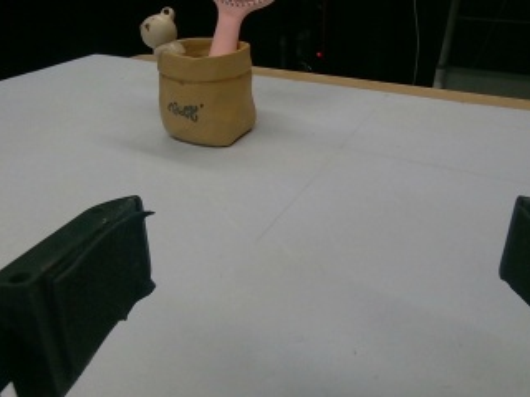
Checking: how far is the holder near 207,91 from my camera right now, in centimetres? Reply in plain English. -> From where the picture was taken, the holder near 207,91 is about 28.2cm away.
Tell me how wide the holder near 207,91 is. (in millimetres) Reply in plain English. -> A grasp on the holder near 207,91 requires a jaw opening of about 76mm.
